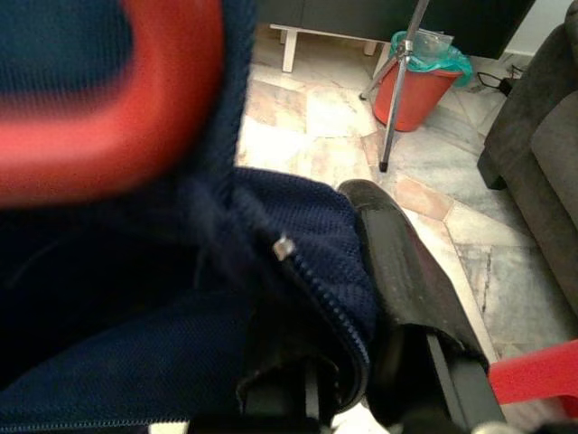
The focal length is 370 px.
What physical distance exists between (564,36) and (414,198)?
515 millimetres

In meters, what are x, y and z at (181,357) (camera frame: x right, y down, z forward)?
(-0.027, 0.035, 0.089)

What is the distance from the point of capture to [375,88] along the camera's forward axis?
1.190 m

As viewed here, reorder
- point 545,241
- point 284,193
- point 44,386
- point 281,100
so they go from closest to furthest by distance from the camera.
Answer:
1. point 284,193
2. point 44,386
3. point 545,241
4. point 281,100

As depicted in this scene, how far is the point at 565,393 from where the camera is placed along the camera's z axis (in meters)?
0.476

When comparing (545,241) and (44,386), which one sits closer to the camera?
(44,386)

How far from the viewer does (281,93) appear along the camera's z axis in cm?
120.9

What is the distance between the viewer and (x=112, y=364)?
0.092 metres

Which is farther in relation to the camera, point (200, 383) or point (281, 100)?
point (281, 100)

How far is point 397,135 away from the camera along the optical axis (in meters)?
1.171

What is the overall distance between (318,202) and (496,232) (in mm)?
1080

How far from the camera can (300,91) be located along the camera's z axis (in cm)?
123.0

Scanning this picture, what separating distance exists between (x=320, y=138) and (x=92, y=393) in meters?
1.065

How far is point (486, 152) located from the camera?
108.1 cm

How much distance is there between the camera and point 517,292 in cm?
88.8

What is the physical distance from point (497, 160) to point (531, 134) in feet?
0.391

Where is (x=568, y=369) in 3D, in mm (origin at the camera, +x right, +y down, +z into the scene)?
(369, 205, 478)

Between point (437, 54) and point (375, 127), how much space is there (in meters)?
0.271

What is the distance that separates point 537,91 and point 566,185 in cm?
27.3

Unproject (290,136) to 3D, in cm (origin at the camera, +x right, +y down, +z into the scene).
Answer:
(0.2, -23.8, 109.6)

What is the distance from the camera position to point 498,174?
103.2cm

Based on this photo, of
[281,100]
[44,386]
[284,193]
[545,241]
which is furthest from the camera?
[281,100]

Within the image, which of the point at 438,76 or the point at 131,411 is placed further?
the point at 438,76
